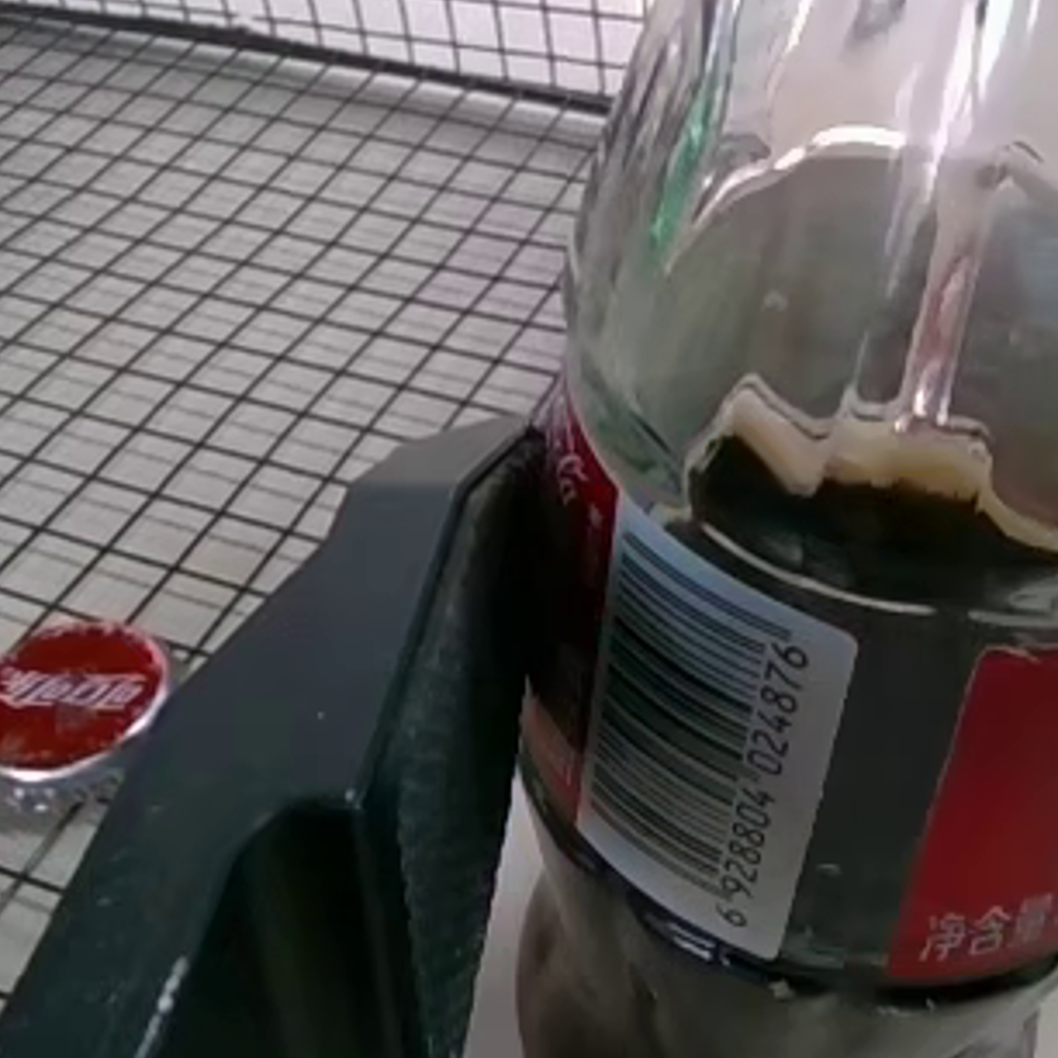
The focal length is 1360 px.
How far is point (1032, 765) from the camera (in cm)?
7.2
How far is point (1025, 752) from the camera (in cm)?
7.1
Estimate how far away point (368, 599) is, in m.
0.07
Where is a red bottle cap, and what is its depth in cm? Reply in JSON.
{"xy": [63, 696], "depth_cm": 18.0}
